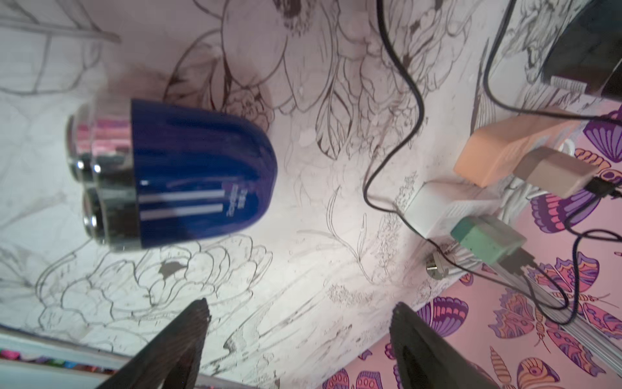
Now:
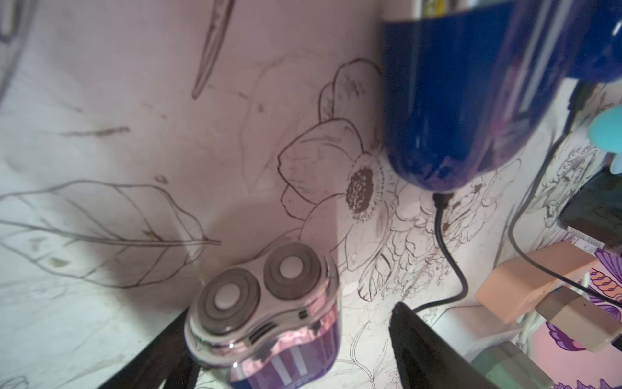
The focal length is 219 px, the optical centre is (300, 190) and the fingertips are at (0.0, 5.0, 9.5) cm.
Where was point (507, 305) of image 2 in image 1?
[482, 168]
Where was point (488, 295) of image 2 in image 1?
[465, 163]
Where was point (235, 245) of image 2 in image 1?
[141, 48]
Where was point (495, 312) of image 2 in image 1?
[472, 178]
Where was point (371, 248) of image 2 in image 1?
[320, 81]
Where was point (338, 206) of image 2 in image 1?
[261, 2]
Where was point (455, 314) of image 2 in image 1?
[435, 188]
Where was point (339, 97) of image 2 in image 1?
out of view
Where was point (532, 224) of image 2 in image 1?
[512, 75]
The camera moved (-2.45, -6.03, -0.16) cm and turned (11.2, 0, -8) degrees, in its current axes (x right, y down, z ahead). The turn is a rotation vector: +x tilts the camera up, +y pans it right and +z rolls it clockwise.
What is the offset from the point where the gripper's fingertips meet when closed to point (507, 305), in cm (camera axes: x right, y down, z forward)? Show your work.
In image 1: (482, 168)
Lens distortion: small, but non-square pixels can throw off triangulation
Depth ≈ 21.4 cm
Right of the camera ≈ 20.3 cm
Down from the camera ≈ 10.6 cm
Offset = (right, down, depth) - fingertips = (20.3, 10.6, 21.4) - (0.0, 5.0, 9.5) = (20.3, 5.6, 11.9) cm
If I closed now, would that point be between the fingertips? no
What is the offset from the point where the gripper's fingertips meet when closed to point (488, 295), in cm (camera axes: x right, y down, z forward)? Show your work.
In image 1: (465, 163)
Lens distortion: small, but non-square pixels can throw off triangulation
Depth ≈ 22.8 cm
Right of the camera ≈ 19.6 cm
Down from the camera ≈ 10.2 cm
Offset = (right, down, depth) - fingertips = (19.6, 10.2, 22.8) - (0.0, 5.0, 9.5) = (19.6, 5.2, 13.3) cm
If I closed now, would that point be between the fingertips? no
